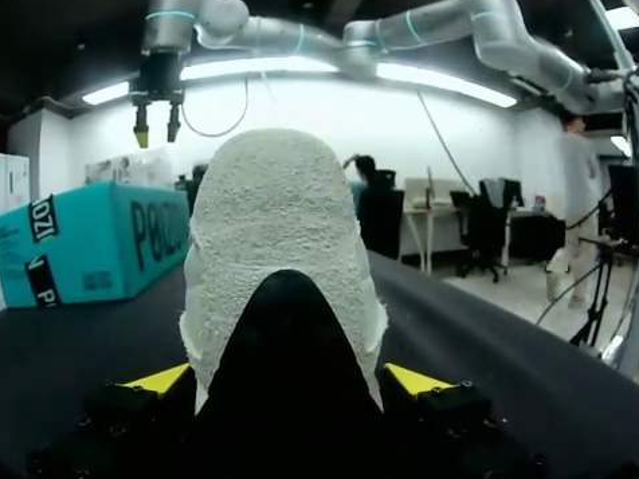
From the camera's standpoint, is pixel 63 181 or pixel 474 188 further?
pixel 474 188

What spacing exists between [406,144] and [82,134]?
14.019 feet

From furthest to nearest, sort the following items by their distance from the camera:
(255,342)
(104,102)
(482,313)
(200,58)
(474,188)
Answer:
(474,188)
(104,102)
(200,58)
(482,313)
(255,342)

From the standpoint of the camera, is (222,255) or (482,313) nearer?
(222,255)

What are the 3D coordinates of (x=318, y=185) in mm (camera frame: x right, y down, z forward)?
(0, -15, 77)

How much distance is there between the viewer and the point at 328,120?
10.511ft

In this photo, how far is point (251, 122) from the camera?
303.9 cm

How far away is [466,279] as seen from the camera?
9.281 ft

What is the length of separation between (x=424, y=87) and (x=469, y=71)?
2.389 ft

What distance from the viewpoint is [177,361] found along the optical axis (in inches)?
6.54

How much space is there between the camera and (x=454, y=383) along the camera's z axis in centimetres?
12.6

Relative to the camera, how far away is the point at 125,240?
0.308m

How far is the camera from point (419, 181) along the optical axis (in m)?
3.362

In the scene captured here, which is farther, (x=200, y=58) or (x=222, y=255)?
(x=200, y=58)

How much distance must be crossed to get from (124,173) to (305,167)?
3621 mm

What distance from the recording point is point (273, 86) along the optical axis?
3039mm

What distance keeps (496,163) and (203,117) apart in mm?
4158

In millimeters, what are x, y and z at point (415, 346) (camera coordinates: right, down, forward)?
(67, 72, 177)

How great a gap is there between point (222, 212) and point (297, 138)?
0.029 meters

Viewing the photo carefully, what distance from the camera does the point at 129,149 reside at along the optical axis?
2.771m

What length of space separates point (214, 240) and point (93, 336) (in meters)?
0.235

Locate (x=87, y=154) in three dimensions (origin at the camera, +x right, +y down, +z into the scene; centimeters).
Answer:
(-292.1, -120.4, 264.0)

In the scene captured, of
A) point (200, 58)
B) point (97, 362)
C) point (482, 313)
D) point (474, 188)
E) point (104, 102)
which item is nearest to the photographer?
point (97, 362)
